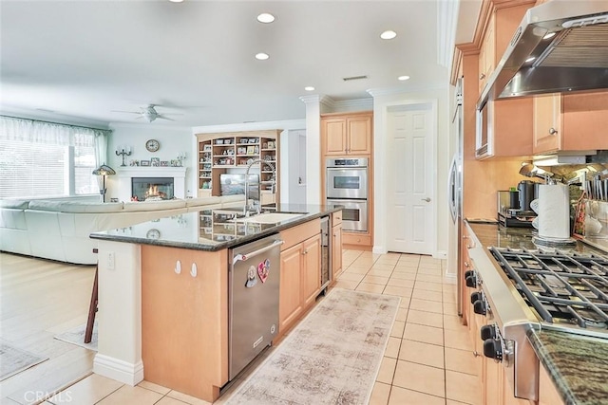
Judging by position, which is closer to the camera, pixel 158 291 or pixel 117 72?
pixel 158 291

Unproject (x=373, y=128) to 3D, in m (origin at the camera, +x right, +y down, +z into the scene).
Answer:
(1.12, -1.19, 5.30)

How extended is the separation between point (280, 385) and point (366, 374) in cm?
52

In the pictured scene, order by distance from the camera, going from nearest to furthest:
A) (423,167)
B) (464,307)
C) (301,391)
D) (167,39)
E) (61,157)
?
1. (301,391)
2. (464,307)
3. (167,39)
4. (423,167)
5. (61,157)

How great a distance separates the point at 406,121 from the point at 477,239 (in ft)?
12.2

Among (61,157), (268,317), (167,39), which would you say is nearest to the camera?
(268,317)

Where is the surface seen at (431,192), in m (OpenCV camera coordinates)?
(1.96, -0.16, 5.07)

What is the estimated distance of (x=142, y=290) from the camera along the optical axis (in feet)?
6.22

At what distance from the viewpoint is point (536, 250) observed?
150 cm

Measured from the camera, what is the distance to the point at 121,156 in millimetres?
8477

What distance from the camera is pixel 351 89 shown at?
5.18 meters

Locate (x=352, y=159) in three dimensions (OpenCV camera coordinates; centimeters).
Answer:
(81, -71, 548)

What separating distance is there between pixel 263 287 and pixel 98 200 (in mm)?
7723

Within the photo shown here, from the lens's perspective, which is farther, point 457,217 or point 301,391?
point 457,217

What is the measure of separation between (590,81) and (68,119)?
28.8ft

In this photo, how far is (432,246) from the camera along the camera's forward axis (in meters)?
5.09

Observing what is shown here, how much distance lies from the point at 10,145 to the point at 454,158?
7918 millimetres

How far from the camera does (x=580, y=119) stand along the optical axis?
152cm

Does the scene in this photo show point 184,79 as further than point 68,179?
No

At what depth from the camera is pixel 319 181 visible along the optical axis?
568cm

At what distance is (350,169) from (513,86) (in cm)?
404

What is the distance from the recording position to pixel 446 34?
9.89ft

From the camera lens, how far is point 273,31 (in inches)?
123
